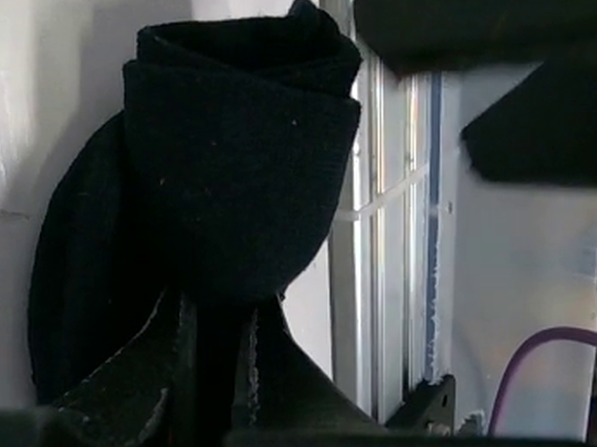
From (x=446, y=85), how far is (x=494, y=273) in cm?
14.9

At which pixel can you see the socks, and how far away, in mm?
[226, 192], 125 mm

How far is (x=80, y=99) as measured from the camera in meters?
0.134

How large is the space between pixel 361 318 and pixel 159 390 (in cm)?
17.9

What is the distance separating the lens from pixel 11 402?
13.2 centimetres

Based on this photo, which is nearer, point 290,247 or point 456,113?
point 290,247

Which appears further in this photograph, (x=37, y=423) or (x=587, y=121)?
(x=587, y=121)

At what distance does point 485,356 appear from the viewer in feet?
1.344

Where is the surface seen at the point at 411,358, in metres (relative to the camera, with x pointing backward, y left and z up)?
(-0.306, -0.050, -0.060)

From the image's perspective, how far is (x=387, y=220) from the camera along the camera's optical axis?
263 mm

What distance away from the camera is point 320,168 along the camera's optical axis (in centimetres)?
13.4

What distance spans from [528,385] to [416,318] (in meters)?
0.256

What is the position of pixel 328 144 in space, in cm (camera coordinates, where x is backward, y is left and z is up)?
(-13.3, -0.6, 1.6)

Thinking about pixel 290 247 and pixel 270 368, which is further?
pixel 290 247

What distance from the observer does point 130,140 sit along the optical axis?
12.6 centimetres

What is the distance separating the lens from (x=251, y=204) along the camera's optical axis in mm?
127

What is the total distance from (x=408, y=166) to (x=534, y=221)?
0.216 metres

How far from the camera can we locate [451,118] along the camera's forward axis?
0.960 feet
